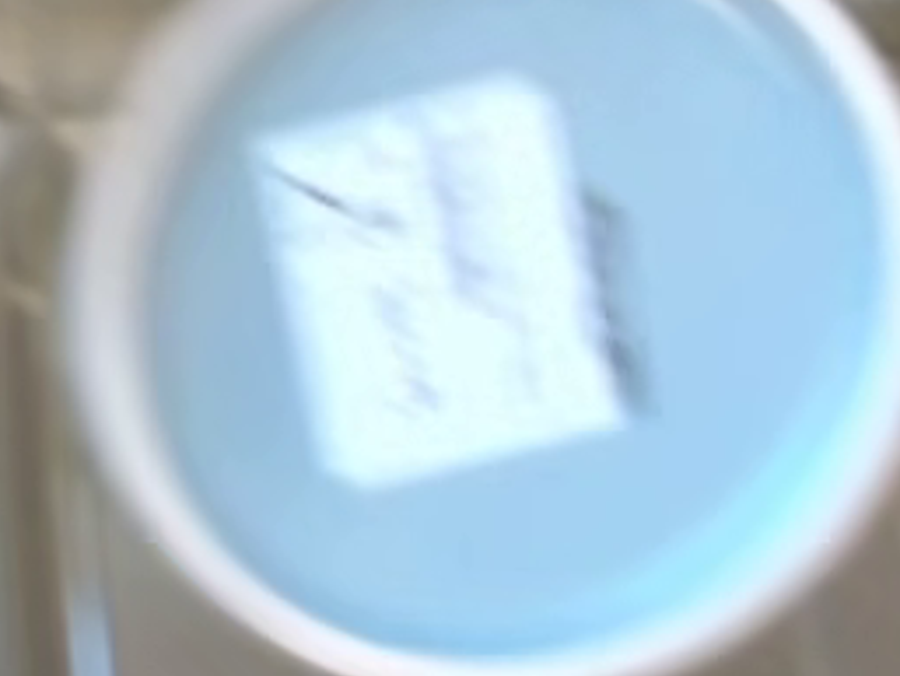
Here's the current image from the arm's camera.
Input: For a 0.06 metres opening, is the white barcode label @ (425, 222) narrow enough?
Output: Yes.
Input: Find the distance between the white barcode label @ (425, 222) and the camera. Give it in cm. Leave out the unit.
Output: 19
